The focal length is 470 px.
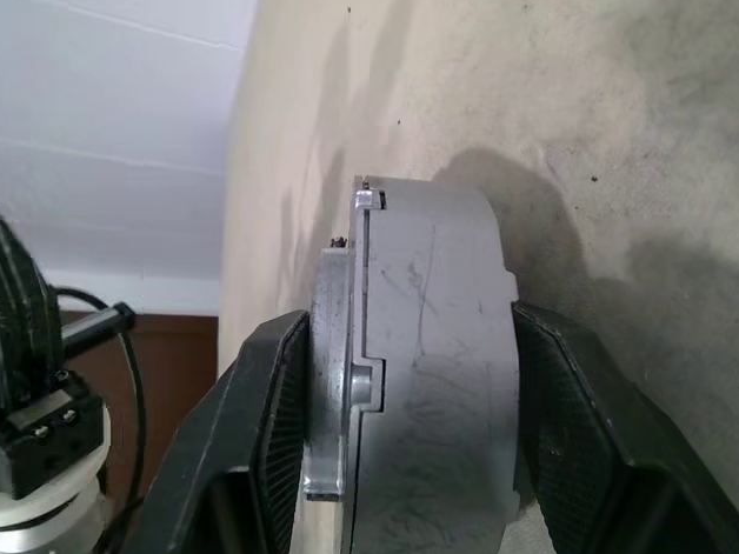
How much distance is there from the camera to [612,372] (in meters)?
0.069

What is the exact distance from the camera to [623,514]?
62mm

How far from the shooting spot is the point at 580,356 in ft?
0.234

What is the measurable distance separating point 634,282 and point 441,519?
0.169 feet

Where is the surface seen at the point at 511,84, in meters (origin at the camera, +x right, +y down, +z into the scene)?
(0.034, -0.046, 0.111)

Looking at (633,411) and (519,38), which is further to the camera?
(519,38)

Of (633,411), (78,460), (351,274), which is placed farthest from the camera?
(78,460)

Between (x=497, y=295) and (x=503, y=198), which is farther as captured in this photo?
(x=503, y=198)

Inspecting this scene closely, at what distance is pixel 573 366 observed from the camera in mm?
70

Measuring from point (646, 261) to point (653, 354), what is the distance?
0.016 m

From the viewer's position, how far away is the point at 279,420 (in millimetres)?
69

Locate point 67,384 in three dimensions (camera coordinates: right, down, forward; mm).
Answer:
(-117, 42, 177)

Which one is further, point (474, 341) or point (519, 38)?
point (519, 38)

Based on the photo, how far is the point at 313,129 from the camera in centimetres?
27.1

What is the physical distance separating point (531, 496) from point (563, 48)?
0.304 feet

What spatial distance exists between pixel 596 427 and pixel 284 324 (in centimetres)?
5.5

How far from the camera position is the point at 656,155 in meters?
0.078

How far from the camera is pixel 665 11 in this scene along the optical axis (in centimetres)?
7.7

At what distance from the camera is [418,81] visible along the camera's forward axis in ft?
0.512

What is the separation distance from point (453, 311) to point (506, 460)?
0.084 ft

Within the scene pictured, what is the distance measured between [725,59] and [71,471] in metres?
0.234

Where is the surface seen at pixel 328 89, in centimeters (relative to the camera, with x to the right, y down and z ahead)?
(-2.2, -9.9, 24.4)

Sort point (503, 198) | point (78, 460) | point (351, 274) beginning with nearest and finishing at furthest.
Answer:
1. point (351, 274)
2. point (503, 198)
3. point (78, 460)
